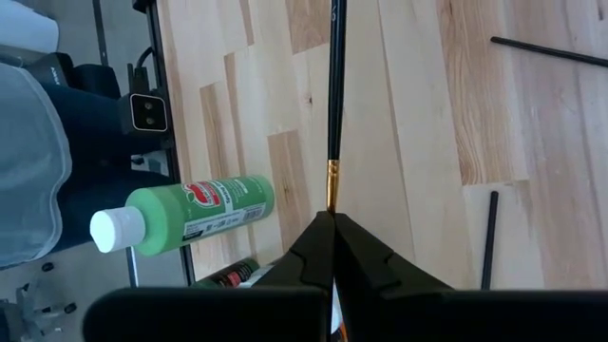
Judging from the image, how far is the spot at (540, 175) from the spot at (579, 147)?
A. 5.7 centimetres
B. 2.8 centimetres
B.
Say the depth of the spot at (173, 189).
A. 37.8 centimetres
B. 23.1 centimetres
B.
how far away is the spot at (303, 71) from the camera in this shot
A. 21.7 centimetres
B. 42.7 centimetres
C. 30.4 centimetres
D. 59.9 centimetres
C.
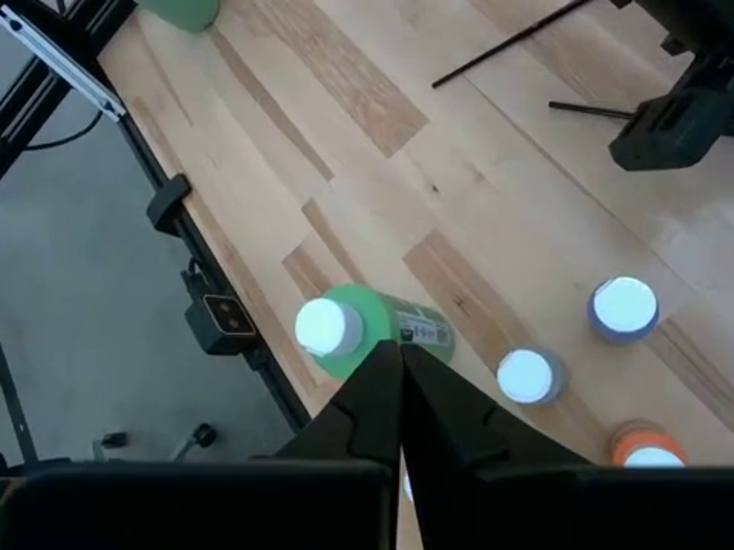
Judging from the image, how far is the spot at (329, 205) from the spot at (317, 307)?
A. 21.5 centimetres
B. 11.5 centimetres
A.
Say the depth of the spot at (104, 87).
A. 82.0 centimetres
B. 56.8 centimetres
B.
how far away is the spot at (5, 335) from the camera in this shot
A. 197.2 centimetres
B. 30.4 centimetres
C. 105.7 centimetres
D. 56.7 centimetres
A.
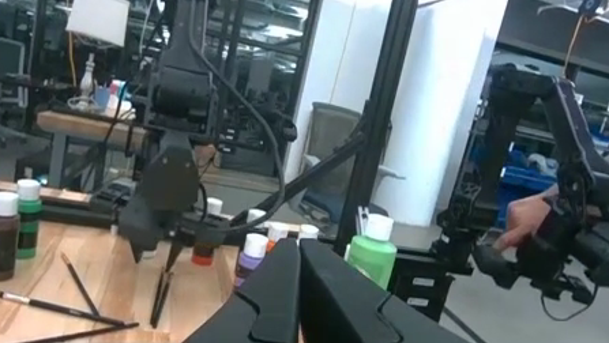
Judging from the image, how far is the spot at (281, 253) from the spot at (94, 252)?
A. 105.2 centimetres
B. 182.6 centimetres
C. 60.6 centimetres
C.
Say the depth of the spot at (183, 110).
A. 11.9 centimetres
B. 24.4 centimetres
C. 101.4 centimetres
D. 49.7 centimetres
D.
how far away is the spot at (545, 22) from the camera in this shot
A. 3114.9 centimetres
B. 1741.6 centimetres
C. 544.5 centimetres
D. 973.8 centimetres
C.
